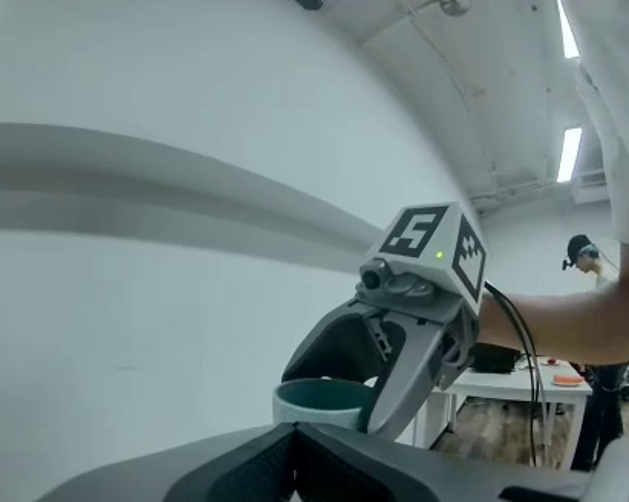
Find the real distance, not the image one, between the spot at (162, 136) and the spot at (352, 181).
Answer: roughly 57.6cm
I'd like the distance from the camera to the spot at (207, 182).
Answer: roughly 51.8cm
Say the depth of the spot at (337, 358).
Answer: roughly 21.0cm
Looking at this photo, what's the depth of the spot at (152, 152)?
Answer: roughly 39.3cm
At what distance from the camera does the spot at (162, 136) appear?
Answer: roughly 38.5cm
